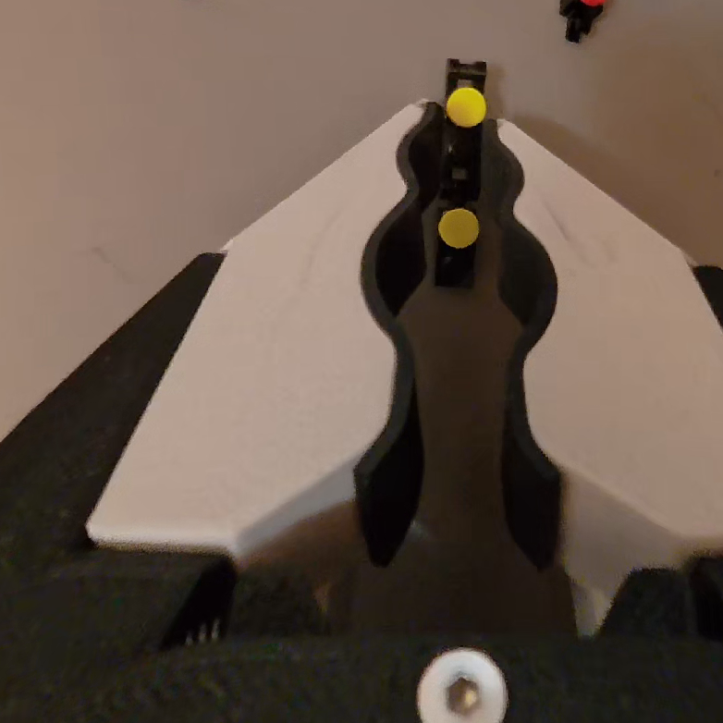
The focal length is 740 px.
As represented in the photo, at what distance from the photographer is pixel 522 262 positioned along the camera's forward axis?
10.1cm

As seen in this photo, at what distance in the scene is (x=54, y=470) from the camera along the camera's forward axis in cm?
7.9

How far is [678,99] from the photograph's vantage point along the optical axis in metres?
0.164

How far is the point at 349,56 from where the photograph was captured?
0.479 feet

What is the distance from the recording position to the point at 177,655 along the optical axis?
6.1 cm

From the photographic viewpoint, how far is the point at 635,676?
0.055 metres

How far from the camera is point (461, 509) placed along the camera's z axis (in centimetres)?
15.7
